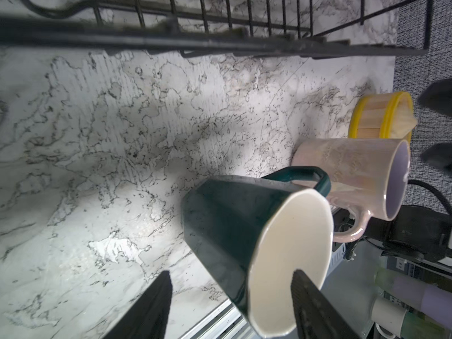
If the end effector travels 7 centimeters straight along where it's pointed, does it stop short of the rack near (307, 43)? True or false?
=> False.
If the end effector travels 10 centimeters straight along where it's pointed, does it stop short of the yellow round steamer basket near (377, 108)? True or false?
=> True.
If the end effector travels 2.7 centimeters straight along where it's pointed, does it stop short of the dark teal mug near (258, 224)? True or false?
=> False.
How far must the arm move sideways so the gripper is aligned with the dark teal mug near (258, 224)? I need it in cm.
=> 1.6 centimeters to the right.
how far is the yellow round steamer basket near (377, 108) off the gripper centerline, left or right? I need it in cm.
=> 27.3 centimeters to the right.
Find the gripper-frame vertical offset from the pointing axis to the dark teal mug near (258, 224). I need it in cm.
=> 2.1 centimeters up.
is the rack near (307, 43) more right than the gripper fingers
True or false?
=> True.
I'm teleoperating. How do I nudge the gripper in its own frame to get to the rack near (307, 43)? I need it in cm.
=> 3.4 centimeters to the right, 9.8 centimeters up, 3.3 centimeters forward.
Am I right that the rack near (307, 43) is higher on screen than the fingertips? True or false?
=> True.
